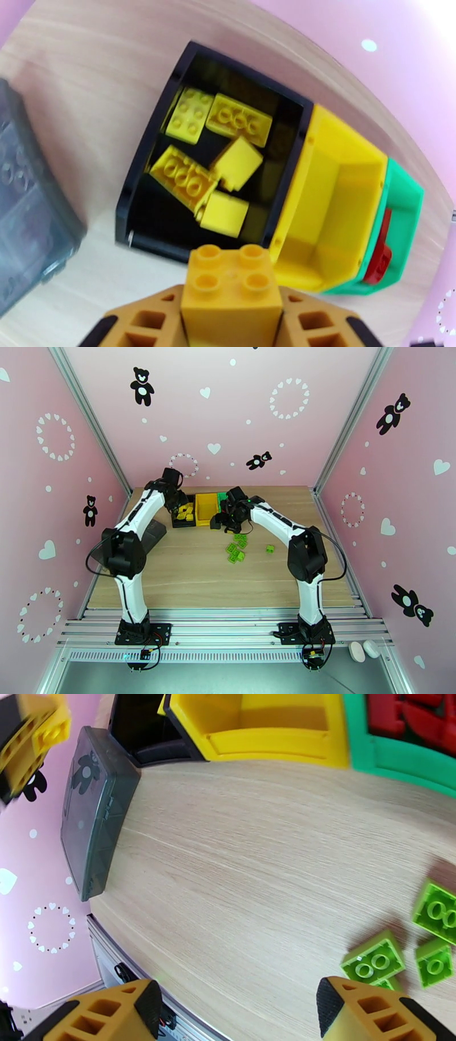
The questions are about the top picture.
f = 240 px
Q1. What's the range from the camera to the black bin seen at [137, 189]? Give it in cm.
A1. 16.1

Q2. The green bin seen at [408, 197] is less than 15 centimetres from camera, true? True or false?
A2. False.

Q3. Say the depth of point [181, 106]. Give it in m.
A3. 0.215

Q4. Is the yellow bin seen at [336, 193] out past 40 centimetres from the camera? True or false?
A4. False.

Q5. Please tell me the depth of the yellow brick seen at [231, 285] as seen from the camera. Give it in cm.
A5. 7.1

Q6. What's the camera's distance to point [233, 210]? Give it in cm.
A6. 22.1

